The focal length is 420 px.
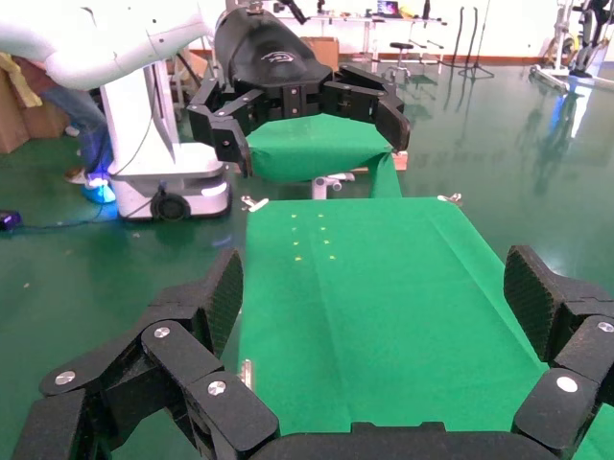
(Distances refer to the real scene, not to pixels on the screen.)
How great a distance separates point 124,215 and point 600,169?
9.587ft

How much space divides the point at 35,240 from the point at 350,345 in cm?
200.6

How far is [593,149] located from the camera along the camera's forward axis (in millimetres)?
2859

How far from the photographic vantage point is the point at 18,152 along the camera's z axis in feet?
10.378

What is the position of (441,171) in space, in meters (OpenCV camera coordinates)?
(0.891, -0.389, 2.686)

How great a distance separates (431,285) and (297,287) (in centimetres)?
27.9

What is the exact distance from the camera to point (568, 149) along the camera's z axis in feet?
9.440

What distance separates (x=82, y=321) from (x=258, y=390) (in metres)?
1.271

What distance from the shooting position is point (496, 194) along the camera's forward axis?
7.851 ft

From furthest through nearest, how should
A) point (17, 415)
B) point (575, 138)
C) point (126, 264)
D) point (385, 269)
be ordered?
point (575, 138) > point (126, 264) > point (17, 415) > point (385, 269)

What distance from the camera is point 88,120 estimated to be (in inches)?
94.99

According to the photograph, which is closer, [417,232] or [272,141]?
[417,232]

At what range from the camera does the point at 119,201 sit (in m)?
2.231

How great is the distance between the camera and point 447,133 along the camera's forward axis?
3209mm

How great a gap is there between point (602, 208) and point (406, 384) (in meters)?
2.185

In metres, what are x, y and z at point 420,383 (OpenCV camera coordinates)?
(0.183, 0.248, 0.653)

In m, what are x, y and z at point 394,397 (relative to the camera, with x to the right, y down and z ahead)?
(0.137, 0.261, 0.637)

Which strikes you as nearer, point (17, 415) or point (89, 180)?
point (17, 415)

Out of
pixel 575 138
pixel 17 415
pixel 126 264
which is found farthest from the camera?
pixel 575 138

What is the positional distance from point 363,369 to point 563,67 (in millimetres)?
5168

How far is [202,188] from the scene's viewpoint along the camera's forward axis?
7.457 ft

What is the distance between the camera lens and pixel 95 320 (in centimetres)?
167.3
